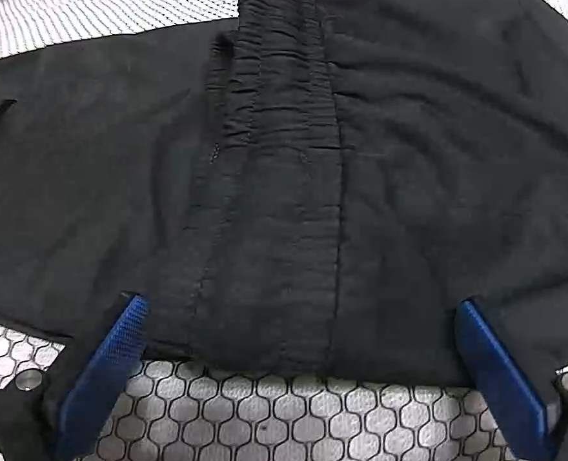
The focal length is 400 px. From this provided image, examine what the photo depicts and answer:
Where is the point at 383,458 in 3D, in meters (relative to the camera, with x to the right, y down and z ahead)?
(0.029, 0.070, 0.105)

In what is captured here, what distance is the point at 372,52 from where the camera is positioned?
184mm

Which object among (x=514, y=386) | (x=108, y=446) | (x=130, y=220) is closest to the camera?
(x=514, y=386)

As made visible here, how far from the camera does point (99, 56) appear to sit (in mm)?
202

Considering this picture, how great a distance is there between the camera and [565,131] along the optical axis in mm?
166

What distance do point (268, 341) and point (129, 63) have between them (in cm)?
17.4

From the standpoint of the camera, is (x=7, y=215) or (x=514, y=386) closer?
(x=514, y=386)

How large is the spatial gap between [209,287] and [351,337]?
0.148ft

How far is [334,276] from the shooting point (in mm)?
123

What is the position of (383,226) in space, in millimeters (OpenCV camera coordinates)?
(35, -1, 137)

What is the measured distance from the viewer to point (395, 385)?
4.66 inches

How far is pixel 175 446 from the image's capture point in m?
0.107

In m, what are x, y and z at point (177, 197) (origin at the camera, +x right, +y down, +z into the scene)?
(-0.041, -0.012, 0.148)

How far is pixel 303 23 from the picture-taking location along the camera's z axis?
19.5 centimetres

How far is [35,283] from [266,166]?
0.328 ft

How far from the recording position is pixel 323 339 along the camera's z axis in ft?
0.370

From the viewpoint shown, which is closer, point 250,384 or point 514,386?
point 514,386

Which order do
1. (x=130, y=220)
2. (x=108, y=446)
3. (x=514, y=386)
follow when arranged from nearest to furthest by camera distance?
(x=514, y=386)
(x=108, y=446)
(x=130, y=220)

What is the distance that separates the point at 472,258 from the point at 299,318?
6.6 centimetres

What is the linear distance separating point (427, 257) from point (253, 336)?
0.064 meters

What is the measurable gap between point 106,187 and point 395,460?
0.147m

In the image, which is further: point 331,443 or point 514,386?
point 331,443

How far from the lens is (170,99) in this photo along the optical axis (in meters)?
0.182
